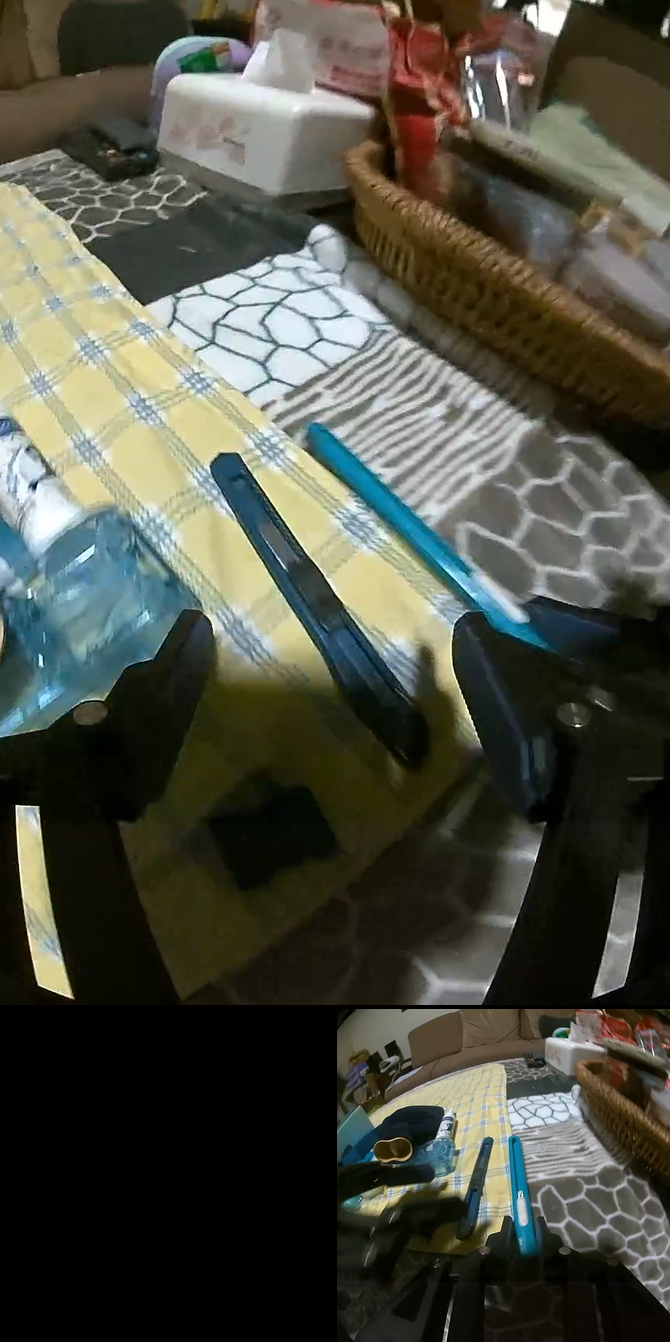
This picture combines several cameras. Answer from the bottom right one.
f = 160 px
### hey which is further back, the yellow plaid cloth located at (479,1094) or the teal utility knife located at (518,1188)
The yellow plaid cloth

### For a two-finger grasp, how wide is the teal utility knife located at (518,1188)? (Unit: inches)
Approx. 0.6 in

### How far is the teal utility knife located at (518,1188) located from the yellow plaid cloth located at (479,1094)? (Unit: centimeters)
Approx. 24.6 cm

